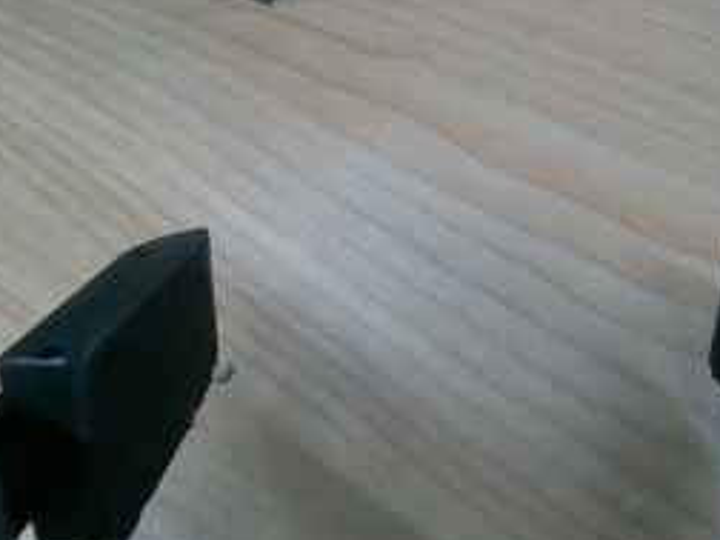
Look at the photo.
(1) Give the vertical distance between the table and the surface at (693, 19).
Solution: About 0.0 cm
